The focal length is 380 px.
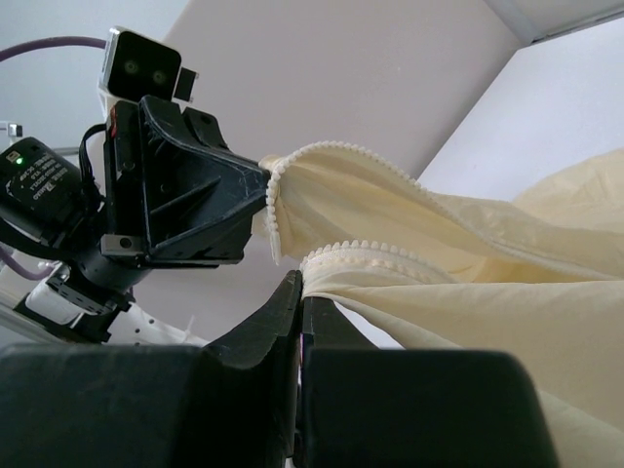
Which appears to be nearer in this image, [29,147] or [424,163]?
[29,147]

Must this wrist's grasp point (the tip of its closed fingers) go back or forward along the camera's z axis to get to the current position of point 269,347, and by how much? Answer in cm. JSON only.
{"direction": "back", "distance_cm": 7.3}

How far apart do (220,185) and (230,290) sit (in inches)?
25.49

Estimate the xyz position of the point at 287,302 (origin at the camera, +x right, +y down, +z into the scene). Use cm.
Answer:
(-0.9, 2.0, 10.8)

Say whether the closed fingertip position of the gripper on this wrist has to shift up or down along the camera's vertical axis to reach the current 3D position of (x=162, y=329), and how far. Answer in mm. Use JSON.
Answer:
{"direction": "down", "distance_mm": 117}

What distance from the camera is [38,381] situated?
3.2cm

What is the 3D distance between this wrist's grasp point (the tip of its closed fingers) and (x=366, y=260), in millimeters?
27

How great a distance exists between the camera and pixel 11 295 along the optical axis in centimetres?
67.1

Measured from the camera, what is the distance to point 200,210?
0.20 metres

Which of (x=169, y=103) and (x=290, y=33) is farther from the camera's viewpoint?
(x=290, y=33)

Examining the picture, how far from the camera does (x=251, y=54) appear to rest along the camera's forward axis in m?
0.70

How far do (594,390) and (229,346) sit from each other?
24.8 cm

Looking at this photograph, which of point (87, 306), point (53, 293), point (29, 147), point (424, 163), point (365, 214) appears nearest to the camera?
point (365, 214)

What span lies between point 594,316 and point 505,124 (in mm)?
499

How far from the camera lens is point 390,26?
0.74 meters

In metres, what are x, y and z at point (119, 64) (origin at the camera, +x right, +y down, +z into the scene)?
(-0.129, -0.106, 0.242)

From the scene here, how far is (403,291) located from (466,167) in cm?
56.7

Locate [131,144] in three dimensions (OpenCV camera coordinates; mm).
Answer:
(-111, -51, 223)

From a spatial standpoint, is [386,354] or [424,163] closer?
[386,354]

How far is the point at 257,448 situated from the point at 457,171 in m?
0.69

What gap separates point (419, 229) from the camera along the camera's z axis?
0.659 ft

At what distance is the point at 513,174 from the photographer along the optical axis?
551 mm

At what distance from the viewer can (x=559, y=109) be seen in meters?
0.55

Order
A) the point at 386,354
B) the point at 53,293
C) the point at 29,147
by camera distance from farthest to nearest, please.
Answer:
the point at 53,293 > the point at 29,147 > the point at 386,354

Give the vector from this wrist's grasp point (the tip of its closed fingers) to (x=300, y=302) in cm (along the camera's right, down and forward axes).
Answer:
(0.0, 0.1, -3.9)

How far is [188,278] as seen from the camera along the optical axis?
2.568 ft

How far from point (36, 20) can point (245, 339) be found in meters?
1.97
